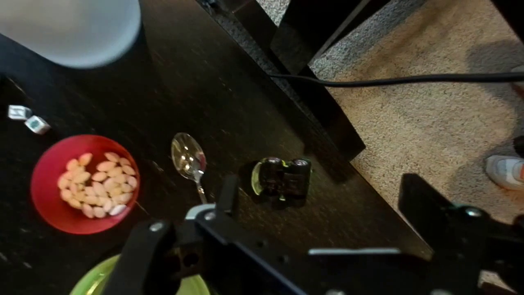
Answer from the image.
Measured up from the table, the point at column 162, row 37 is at 0.0 cm.
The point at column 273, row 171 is 4.0 cm above the table.
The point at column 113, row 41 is 2.4 cm above the table.
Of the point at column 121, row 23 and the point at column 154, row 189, the point at column 121, row 23 is higher.
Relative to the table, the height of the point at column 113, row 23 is 4.6 cm.
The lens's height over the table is 44.6 cm.
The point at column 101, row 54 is 1.8 cm above the table.
